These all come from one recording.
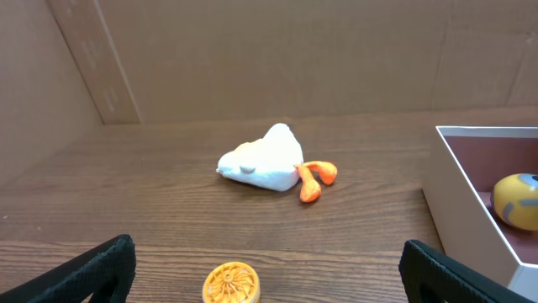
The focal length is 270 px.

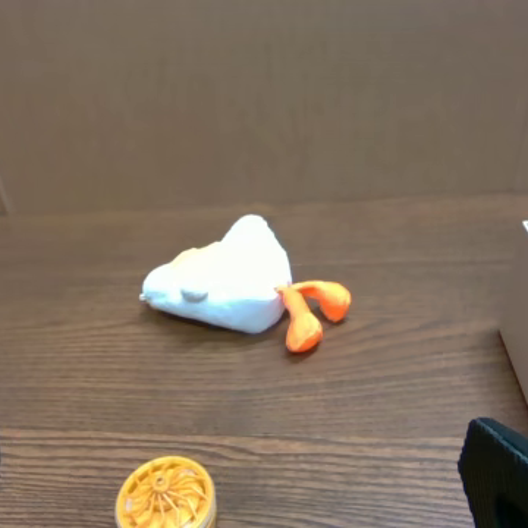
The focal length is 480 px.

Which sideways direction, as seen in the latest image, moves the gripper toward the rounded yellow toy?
left
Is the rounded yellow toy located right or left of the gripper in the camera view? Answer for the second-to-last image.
right
